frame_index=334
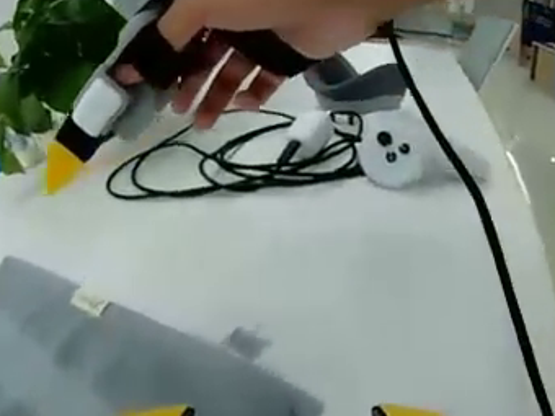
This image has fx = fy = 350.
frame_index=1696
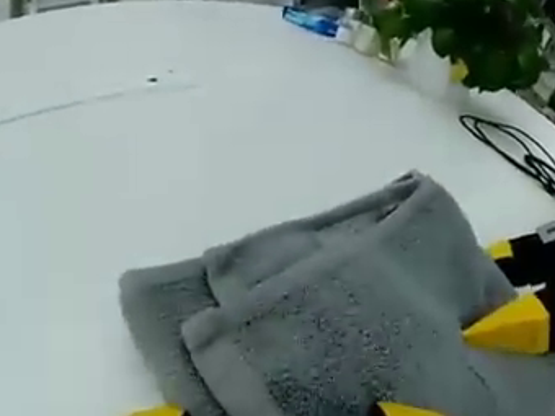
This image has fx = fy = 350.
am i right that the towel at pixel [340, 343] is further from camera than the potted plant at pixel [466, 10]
no
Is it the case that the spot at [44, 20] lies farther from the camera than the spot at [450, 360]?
yes
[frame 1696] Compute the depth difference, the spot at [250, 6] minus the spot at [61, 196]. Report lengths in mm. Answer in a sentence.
Taking the spot at [61, 196] as the reference, the spot at [250, 6] is farther away by 718 millimeters.
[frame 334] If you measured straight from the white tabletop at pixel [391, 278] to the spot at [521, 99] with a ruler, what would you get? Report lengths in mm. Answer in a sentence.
Going straight from the white tabletop at pixel [391, 278] to the spot at [521, 99] covers 4255 millimeters.
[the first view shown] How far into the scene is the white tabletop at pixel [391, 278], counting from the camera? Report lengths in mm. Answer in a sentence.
In camera coordinates, the white tabletop at pixel [391, 278] has a depth of 224 millimeters.
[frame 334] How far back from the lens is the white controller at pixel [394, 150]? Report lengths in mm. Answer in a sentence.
The estimated depth of the white controller at pixel [394, 150] from the camera is 310 millimeters.
